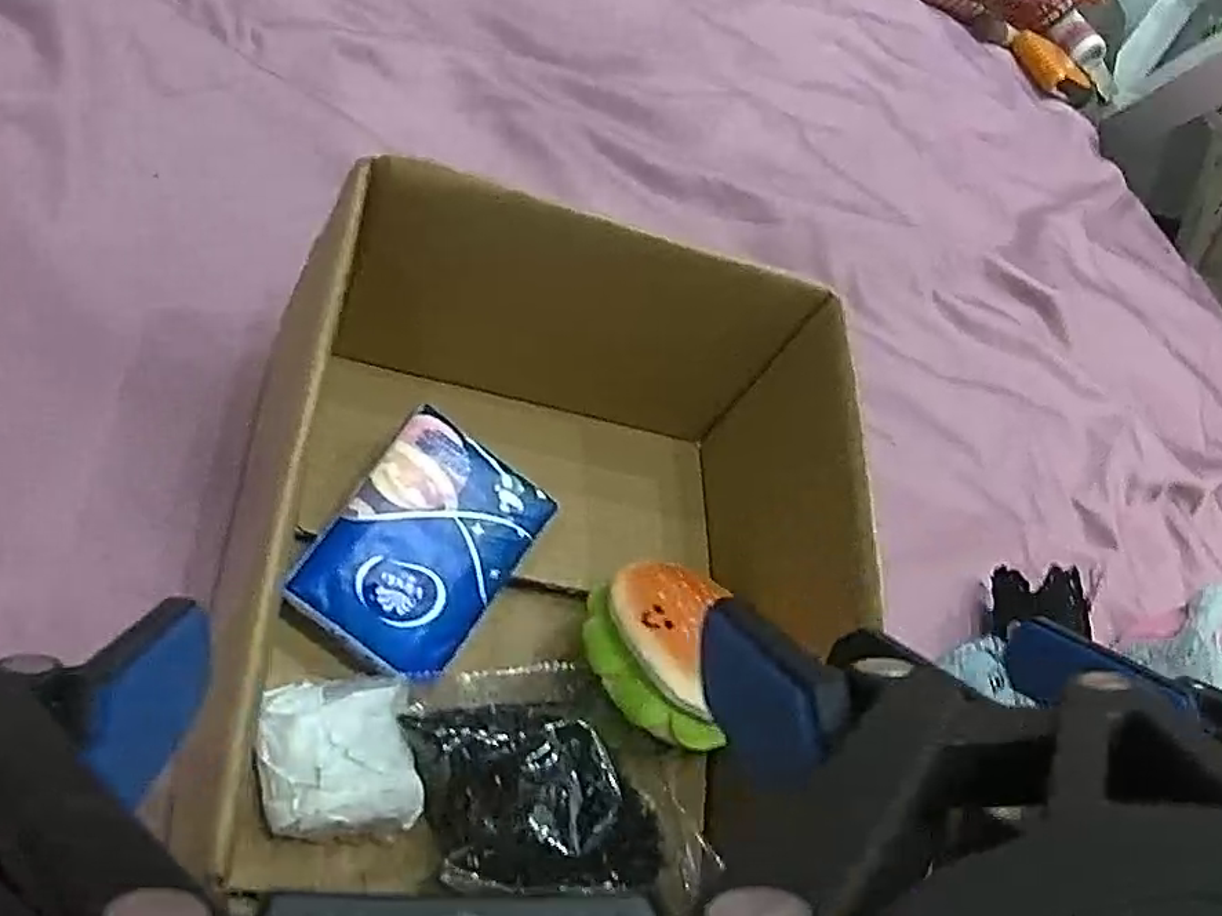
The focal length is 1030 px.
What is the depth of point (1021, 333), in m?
0.464
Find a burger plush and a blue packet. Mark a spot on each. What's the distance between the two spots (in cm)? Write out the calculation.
Burger plush: pixel (657, 639), depth ≈ 27.7 cm
Blue packet: pixel (422, 563), depth ≈ 29.1 cm
Difference across the image ≈ 6.8 cm
Depth difference = 29.1 - 27.7 = 1.4 cm
Straight-line distance = √(difference across the image² + depth difference²) = √(6.8² + 1.4²) = 6.9 cm
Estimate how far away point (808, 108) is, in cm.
50.5
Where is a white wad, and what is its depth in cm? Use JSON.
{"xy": [333, 763], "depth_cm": 24.9}
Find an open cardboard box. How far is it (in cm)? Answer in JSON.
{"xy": [581, 246], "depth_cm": 30.6}
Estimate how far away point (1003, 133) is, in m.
0.572
